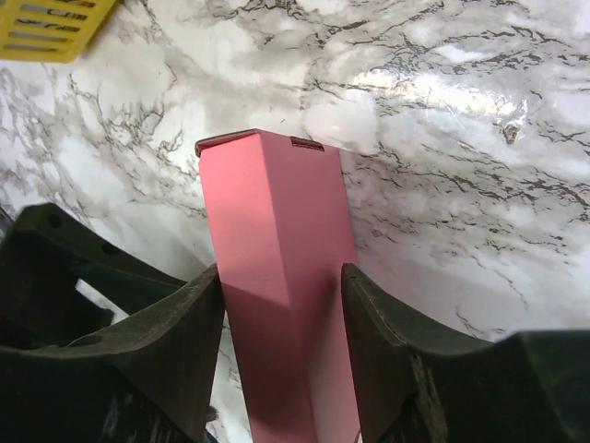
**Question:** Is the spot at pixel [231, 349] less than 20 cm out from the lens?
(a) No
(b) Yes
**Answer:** a

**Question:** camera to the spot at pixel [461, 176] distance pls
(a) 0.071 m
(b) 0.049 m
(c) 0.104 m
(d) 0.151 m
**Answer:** d

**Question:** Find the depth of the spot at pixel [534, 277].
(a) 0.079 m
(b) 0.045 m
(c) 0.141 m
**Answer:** c

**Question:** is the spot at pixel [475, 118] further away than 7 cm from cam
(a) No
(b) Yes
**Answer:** b

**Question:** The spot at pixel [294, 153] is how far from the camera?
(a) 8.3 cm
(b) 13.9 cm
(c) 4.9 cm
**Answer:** b

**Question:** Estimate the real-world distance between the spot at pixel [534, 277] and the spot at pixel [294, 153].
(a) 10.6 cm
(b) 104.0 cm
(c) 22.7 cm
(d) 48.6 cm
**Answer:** a

